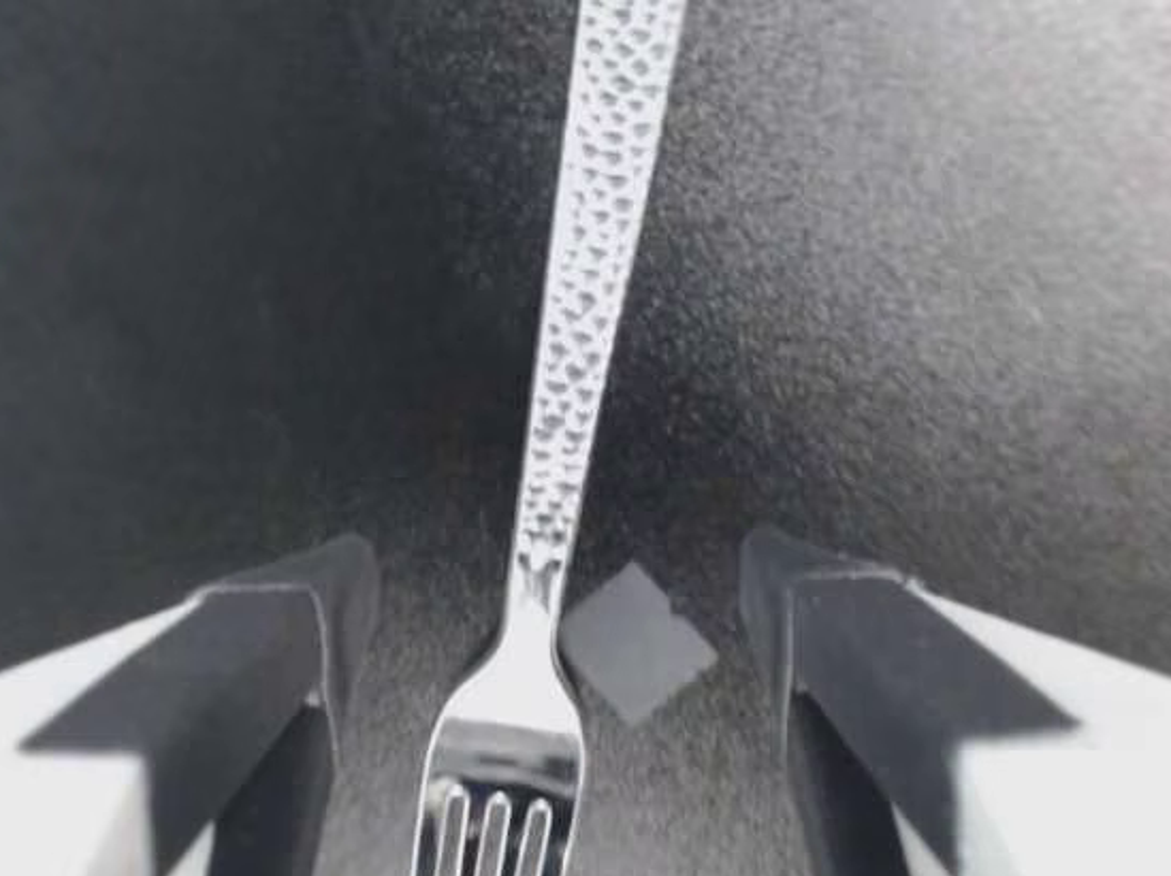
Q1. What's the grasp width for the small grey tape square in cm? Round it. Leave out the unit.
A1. 2

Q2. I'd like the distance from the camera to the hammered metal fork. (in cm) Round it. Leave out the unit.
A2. 20

